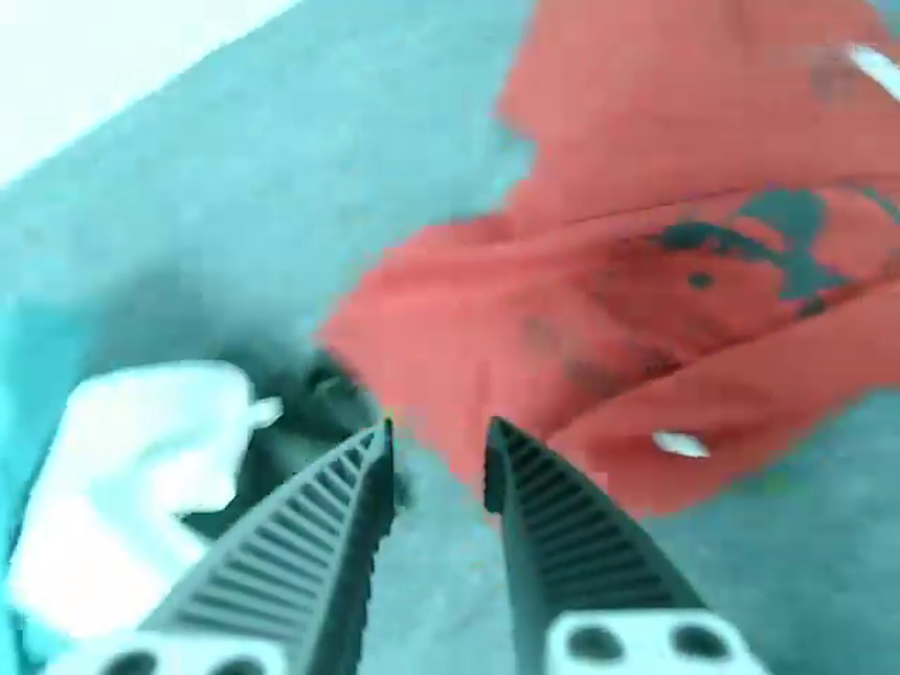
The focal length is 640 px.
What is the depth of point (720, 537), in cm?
28.0
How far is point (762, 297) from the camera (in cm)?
28.0
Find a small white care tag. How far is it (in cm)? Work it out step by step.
Pixel: (682, 445)
Edges: (652, 437), (707, 450)
Size in pixels = √((707 − 652)² + (450 − 437)²) = 57 px
True size ≈ 2.3 cm
Distance = focal length × true size ÷ size in pixels = 640 × 2.3 ÷ 57 = 25.8 cm
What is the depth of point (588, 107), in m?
0.304
